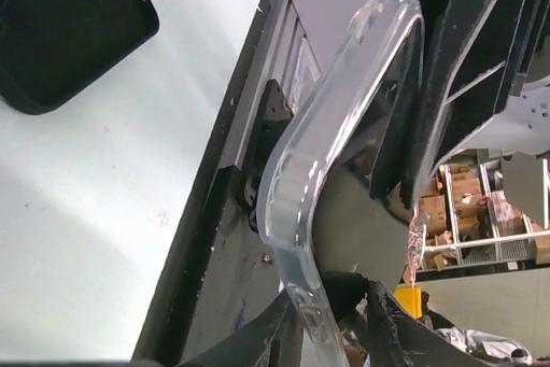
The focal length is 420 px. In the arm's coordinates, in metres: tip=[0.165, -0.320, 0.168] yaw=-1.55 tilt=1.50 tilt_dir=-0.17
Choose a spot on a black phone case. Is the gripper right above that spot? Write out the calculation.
Black phone case: pixel (60, 29)
Going straight down, the gripper lands at: (13, 331)
Offset right in the picture ≈ -0.038 m (measured in the arm's xy plane; from this camera angle, the point appears right of the landing spot)
Offset up in the picture ≈ 0.170 m
Picture right, in the arm's axes = (cos(yaw), sin(yaw)) = (cos(-1.55), sin(-1.55)) = (0.021, -1.000)
Picture up, in the arm's axes = (-sin(yaw), cos(yaw)) = (1.000, 0.021)
Move = offset right × picture right + offset up × picture up = -0.038 × (0.021, -1.000) + 0.170 × (1.000, 0.021) = (0.169, 0.042) m
New position = tip + move = (0.165, -0.320) + (0.169, 0.042) = (0.334, -0.278) m
Distance to move = √(0.169² + 0.042²) = 0.174 m
Lined up (within 0.02 m)? 0.174 ≥ 0.02, so no
